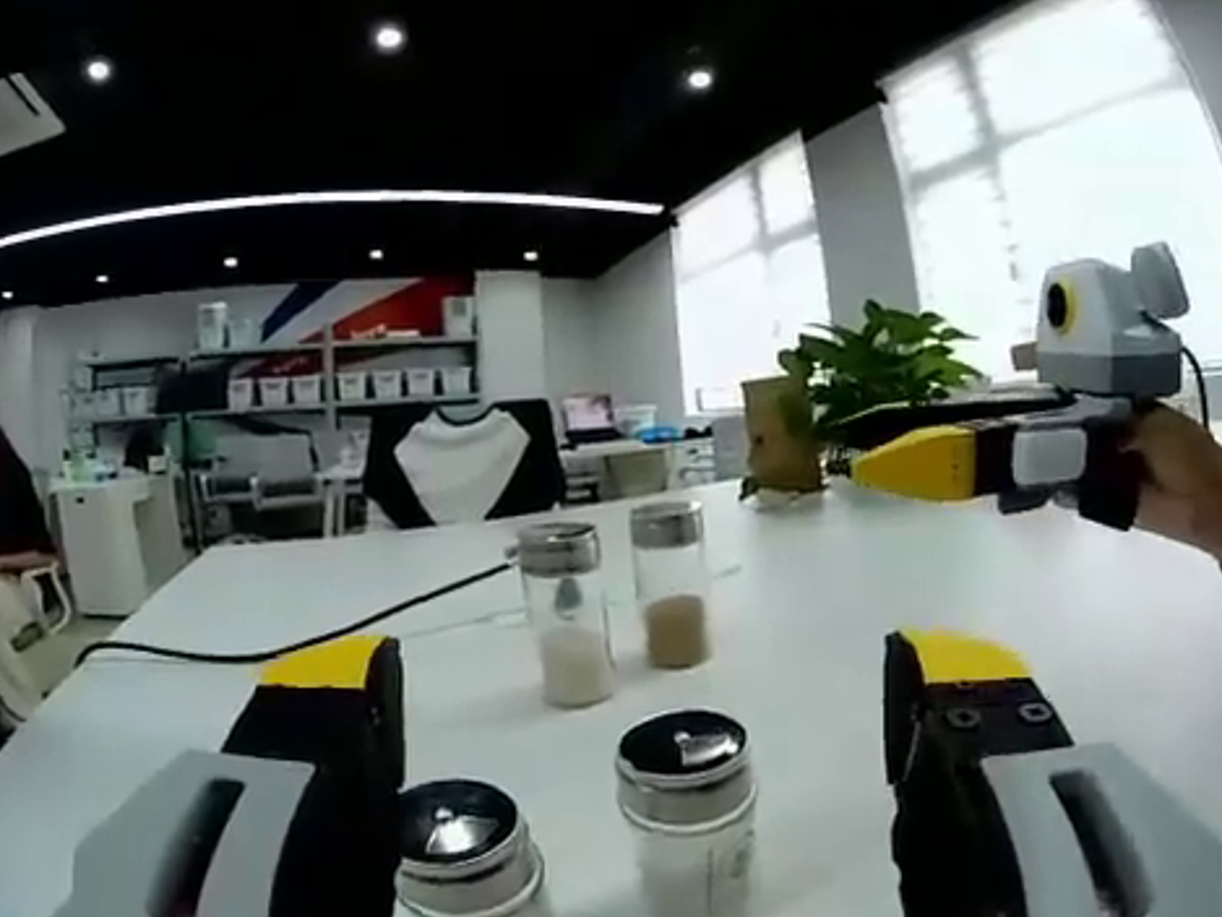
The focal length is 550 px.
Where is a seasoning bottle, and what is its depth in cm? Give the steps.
Location: (668, 530)
Endpoints: (638, 587), (708, 582)
Apparent size = √((708 - 638)² + (587 - 582)²) = 70 px
Actual size ≈ 5.3 cm
Distance = focal length · actual size / apparent size = 550 · 5.3 / 70 = 41.6 cm
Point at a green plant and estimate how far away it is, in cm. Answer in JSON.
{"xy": [900, 355], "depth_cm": 90.3}
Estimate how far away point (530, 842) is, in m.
0.116
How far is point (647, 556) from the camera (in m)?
0.388
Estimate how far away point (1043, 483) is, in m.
0.173
